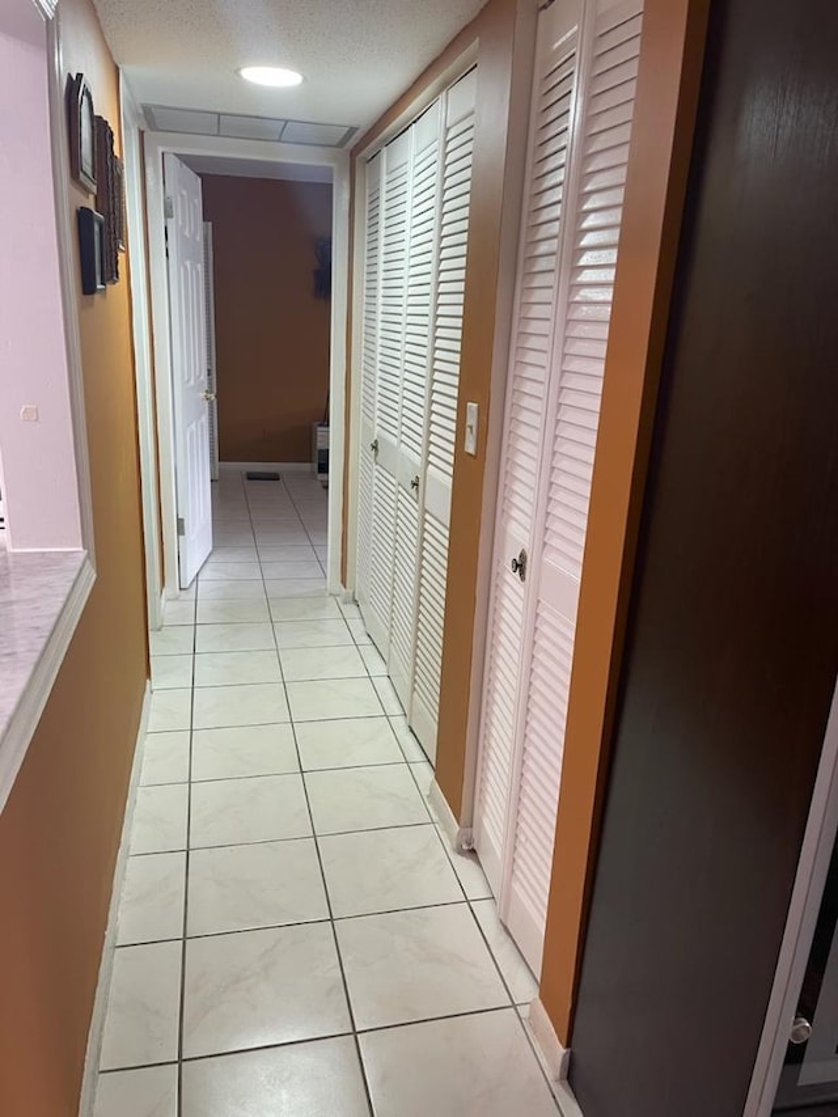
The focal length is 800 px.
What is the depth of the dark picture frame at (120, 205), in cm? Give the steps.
Edges: (118, 157), (121, 253)
Real span ≈ 29.1 cm
Apparent span = √((121 − 118)² + (253 − 157)²) = 96 px
Distance from the camera = focal length × real span / apparent span = 800 × 29.1 / 96 = 242.5 cm
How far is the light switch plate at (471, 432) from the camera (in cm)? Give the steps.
Edges: (472, 402), (470, 455)
Real span ≈ 13.5 cm
Apparent span = √((472 − 470)² + (455 − 402)²) = 53 px
Distance from the camera = focal length × real span / apparent span = 800 × 13.5 / 53 = 203.8 cm
